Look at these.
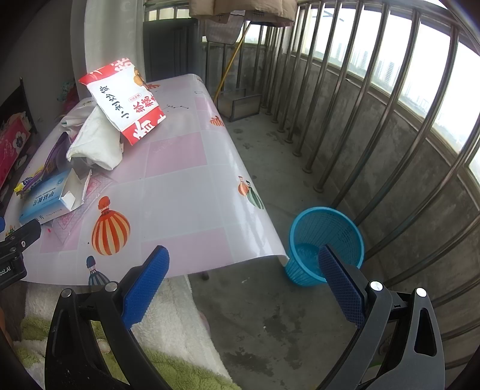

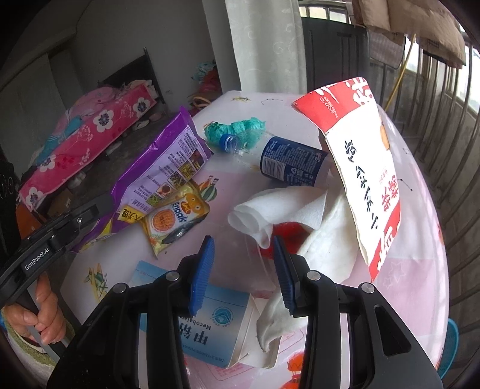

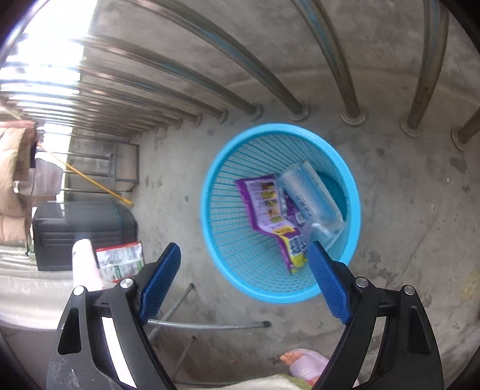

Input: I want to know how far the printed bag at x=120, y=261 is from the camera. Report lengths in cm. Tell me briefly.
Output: Looks like 89.7 cm.
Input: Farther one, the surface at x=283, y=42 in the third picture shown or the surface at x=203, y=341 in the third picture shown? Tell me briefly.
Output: The farther one is the surface at x=203, y=341 in the third picture shown.
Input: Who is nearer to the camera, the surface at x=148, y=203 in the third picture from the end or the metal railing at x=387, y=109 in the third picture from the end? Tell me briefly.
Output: It's the surface at x=148, y=203 in the third picture from the end.
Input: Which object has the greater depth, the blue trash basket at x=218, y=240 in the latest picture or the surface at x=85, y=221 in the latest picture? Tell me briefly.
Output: The surface at x=85, y=221 in the latest picture is further.
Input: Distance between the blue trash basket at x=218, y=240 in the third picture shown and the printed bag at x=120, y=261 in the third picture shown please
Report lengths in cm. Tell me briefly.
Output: approx 95.0 cm
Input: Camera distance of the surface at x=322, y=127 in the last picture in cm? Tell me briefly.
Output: 41.0 cm, roughly.
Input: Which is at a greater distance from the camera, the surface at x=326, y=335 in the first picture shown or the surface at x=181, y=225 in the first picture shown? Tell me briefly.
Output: I'd go with the surface at x=326, y=335 in the first picture shown.
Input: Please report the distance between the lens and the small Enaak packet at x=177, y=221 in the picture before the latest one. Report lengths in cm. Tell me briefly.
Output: 23.7 cm or so.
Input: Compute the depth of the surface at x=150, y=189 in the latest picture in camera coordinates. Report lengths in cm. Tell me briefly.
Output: It's 97.6 cm away.
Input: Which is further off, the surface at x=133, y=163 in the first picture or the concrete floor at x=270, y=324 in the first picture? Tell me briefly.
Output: The concrete floor at x=270, y=324 in the first picture sits farther back.
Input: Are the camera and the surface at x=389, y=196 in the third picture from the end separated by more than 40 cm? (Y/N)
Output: Y
